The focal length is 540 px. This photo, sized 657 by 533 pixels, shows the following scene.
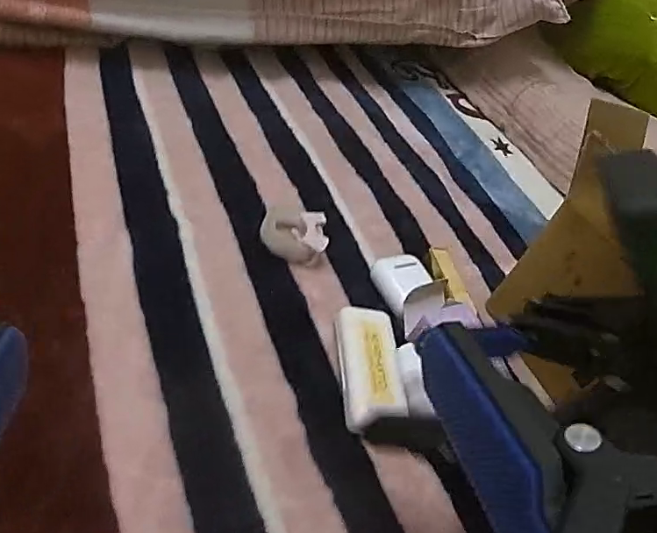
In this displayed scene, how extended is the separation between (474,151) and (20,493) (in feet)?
1.824

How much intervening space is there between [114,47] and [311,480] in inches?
16.60

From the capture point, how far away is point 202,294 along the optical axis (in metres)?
0.302

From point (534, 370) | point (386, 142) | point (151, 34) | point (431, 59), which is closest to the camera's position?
point (534, 370)

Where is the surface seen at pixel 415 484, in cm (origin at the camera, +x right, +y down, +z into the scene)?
(5.0, 11.8, 27.4)

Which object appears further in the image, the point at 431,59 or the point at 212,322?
the point at 431,59

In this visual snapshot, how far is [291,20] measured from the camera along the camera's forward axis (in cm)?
51.0

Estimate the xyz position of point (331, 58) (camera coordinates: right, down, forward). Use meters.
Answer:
(0.009, -0.256, 0.634)

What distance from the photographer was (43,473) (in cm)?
19.2

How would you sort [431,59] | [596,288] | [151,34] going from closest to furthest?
[596,288]
[151,34]
[431,59]

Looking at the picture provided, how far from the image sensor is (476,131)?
636mm

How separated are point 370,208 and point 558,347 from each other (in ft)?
0.747

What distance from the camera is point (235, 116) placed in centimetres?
45.6

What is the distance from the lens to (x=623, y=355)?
210 millimetres

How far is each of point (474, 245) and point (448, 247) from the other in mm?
33

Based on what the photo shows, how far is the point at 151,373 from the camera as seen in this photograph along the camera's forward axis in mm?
253

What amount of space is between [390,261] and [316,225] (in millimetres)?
58

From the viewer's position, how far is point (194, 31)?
46.5cm

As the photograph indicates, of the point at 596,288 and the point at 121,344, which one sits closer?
the point at 121,344

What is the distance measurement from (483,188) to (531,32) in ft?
1.397

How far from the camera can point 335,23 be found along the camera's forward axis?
0.539 meters

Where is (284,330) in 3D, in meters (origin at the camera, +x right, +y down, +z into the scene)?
(-0.025, 0.038, 0.312)

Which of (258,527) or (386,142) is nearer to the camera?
(258,527)
